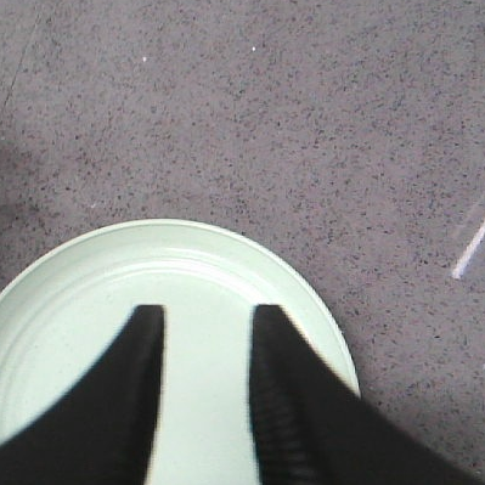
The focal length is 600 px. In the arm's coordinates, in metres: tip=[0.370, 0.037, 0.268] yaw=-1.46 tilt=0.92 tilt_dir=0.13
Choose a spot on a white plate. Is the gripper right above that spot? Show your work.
White plate: pixel (66, 308)
Where the gripper would land: (203, 476)
Offset right in the picture ≈ -0.076 m
Offset up in the picture ≈ 0.082 m
Picture right, in the arm's axes = (cos(yaw), sin(yaw)) = (cos(-1.46), sin(-1.46)) = (0.111, -0.994)
Picture up, in the arm's axes = (-sin(yaw), cos(yaw)) = (0.994, 0.111)
Move = offset right × picture right + offset up × picture up = -0.076 × (0.111, -0.994) + 0.082 × (0.994, 0.111) = (0.073, 0.085) m
New position = tip + move = (0.370, 0.037) + (0.073, 0.085) = (0.443, 0.122) m
Length of the move = √(0.073² + 0.085²) = 0.112 m
Lined up (within 0.02 m)? 0.112 ≥ 0.02, so no
